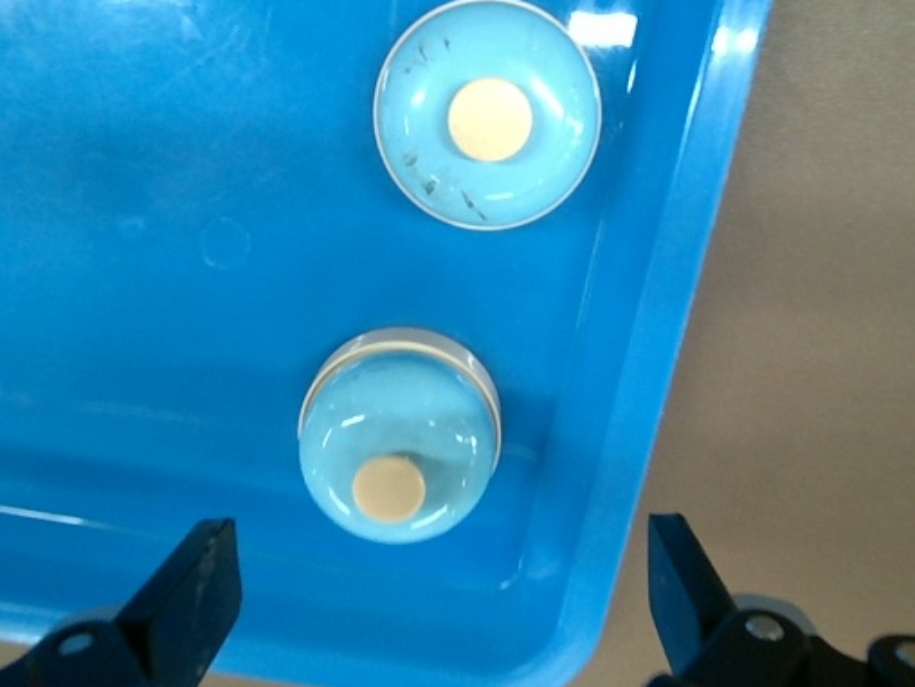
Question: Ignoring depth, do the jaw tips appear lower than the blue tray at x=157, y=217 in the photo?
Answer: yes

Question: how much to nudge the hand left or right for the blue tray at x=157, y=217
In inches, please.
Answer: left 3.6 inches

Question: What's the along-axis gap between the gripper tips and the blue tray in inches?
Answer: 2.3 inches

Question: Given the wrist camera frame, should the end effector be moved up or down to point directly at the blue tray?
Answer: up

